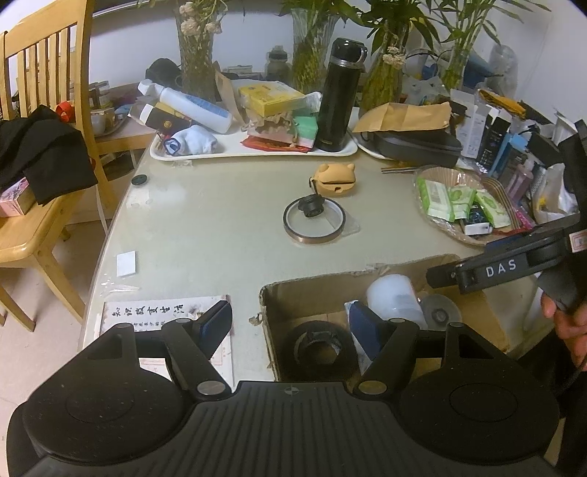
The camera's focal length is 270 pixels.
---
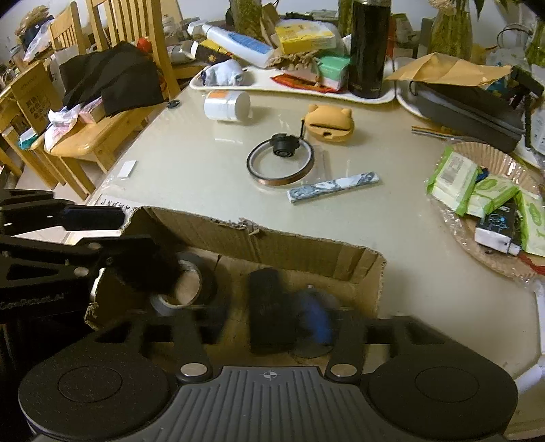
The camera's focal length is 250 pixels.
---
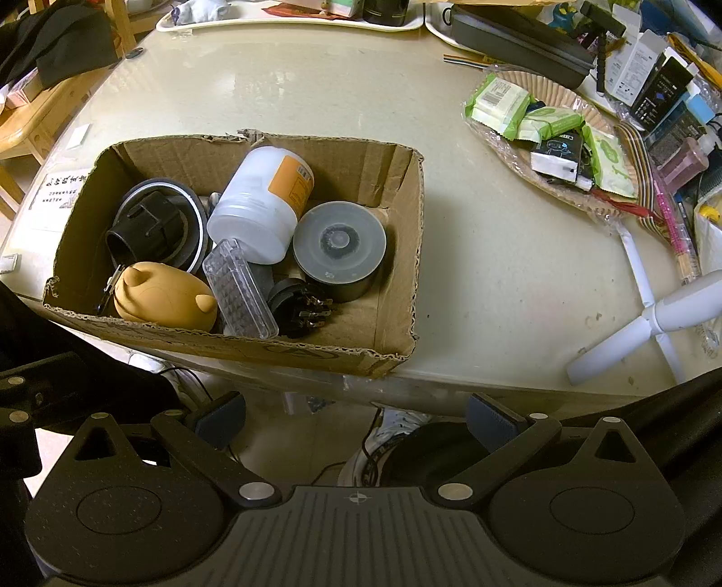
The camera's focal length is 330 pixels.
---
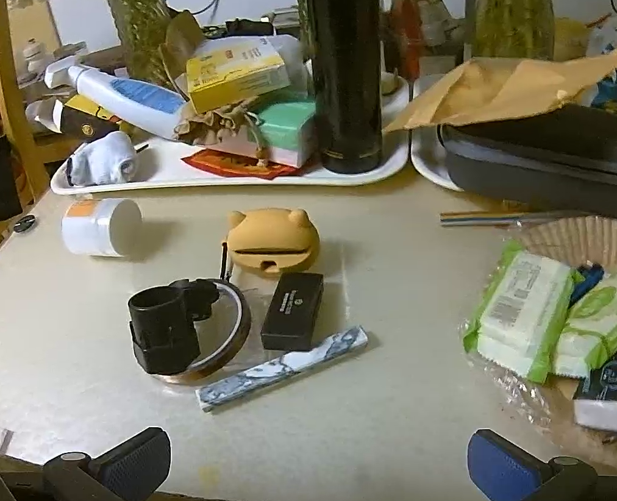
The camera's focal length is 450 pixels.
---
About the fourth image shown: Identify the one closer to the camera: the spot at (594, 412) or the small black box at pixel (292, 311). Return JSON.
{"answer": "spot at (594, 412)"}
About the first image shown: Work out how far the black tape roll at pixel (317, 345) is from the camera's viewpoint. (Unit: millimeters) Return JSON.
{"answer_mm": 255}
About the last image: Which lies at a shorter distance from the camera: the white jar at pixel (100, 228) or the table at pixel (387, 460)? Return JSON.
{"answer": "table"}
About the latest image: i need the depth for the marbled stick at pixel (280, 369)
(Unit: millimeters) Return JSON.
{"answer_mm": 286}
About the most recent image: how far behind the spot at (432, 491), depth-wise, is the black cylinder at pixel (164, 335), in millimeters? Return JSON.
{"answer_mm": 53}
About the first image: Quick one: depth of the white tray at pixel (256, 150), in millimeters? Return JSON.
{"answer_mm": 512}
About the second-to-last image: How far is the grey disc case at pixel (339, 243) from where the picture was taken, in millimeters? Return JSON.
{"answer_mm": 204}
